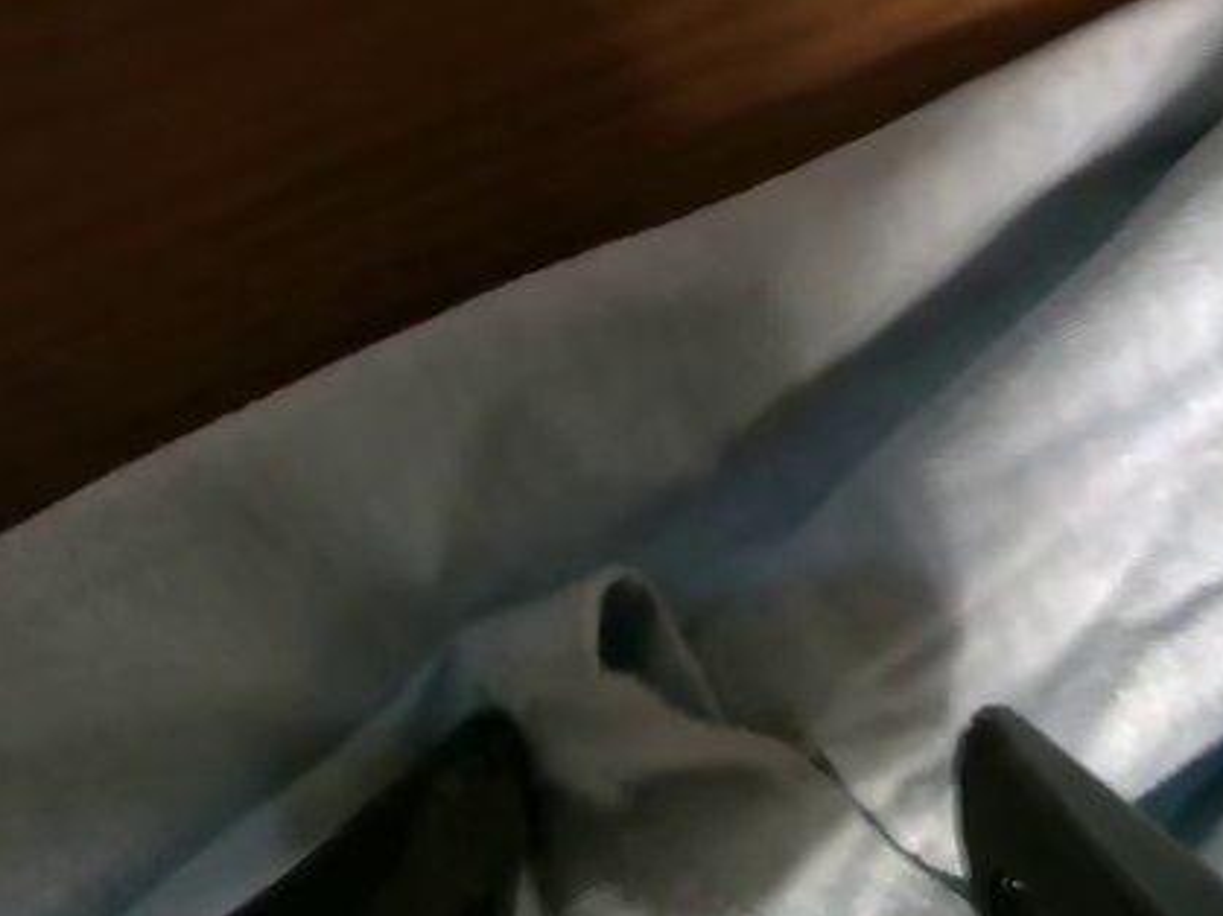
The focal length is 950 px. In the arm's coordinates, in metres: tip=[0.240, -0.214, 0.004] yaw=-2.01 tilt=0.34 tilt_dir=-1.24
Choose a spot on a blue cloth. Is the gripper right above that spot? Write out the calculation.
Blue cloth: pixel (649, 687)
Where the gripper would land: (731, 759)
Gap right in the image ≈ -0.008 m
Gap up in the image ≈ 0.007 m
Image right, in the arm's axes = (cos(yaw), sin(yaw)) = (cos(-2.01), sin(-2.01)) = (-0.425, -0.905)
Image up, in the arm's axes = (-sin(yaw), cos(yaw)) = (0.905, -0.425)
Move = gap right × image right + gap up × image up = -0.008 × (-0.425, -0.905) + 0.007 × (0.905, -0.425) = (0.010, 0.004) m
New position = tip + move = (0.240, -0.214) + (0.010, 0.004) = (0.250, -0.210) m
Length of the move = √(0.010² + 0.004²) = 0.011 m
Lined up (within 0.02 m)? 0.011 < 0.02, so yes
